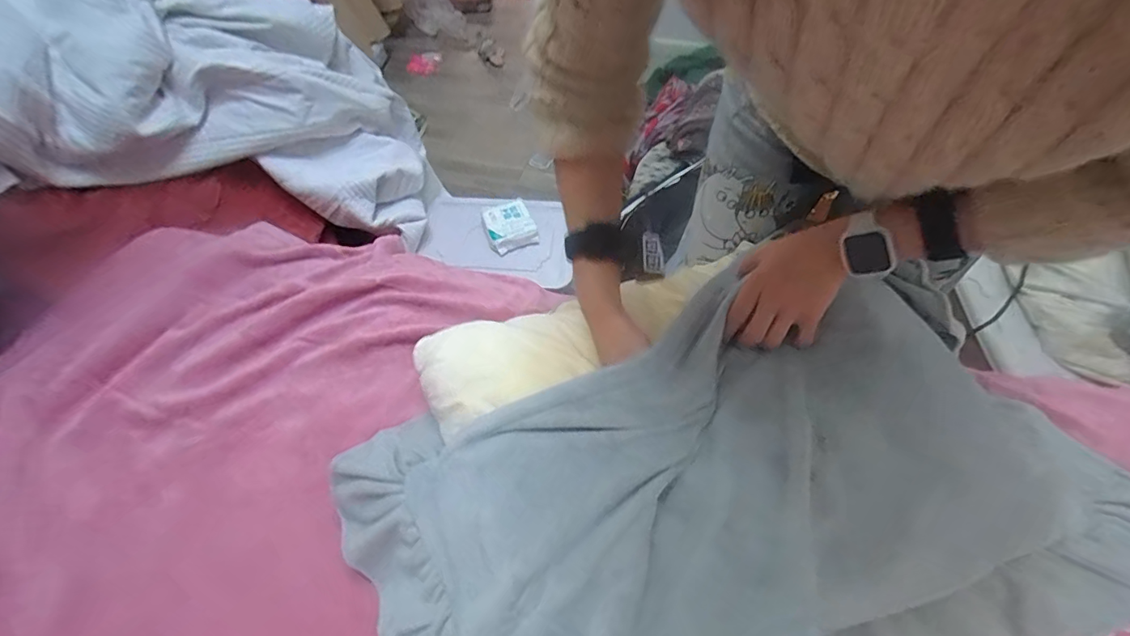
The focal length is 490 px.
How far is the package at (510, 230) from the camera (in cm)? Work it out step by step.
Endpoints: (487, 240), (535, 222)
Actual size ~ 11.7 cm
Apparent size = sqrt((535 - 487)**2 + (240 - 222)**2) = 51 px
Depth = focal length * actual size / apparent size = 490 * 11.7 / 51 = 112.4 cm
